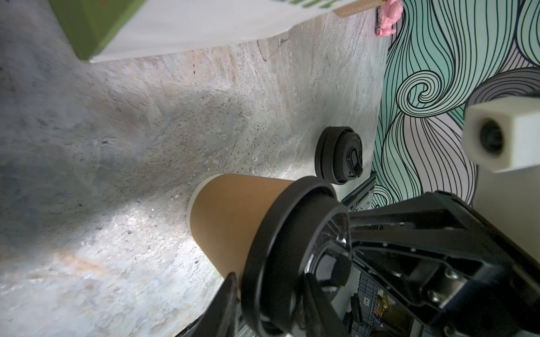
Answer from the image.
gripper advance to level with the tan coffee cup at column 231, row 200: 1.5 in
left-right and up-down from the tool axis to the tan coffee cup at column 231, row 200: 0.8 in left, 0.8 in up
